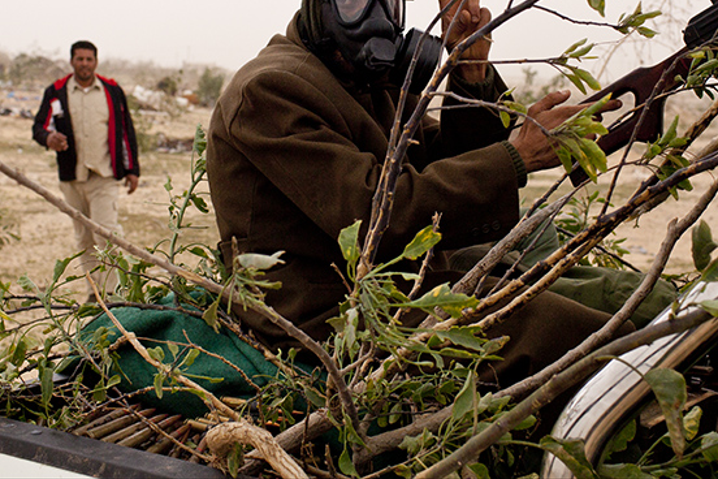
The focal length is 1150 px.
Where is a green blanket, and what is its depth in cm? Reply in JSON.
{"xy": [178, 349], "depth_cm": 188.2}
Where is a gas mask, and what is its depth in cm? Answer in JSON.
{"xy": [371, 18], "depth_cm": 239.6}
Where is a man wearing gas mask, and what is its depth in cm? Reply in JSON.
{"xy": [344, 137], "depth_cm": 226.3}
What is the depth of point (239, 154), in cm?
227.4
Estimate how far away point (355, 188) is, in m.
2.086
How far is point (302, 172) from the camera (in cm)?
214.4
